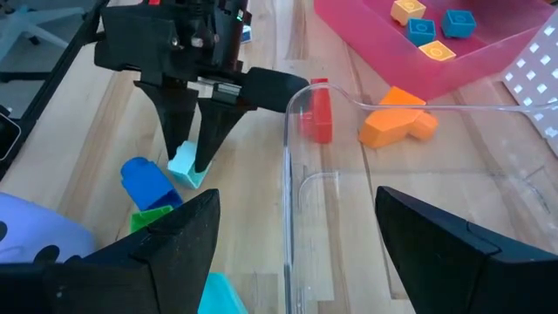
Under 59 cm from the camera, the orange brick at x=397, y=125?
Yes.
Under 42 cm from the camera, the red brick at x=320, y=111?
Yes.
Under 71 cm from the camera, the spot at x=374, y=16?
Yes.
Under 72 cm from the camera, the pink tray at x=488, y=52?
Yes.
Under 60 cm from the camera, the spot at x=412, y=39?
Yes.
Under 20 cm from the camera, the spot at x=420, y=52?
No.
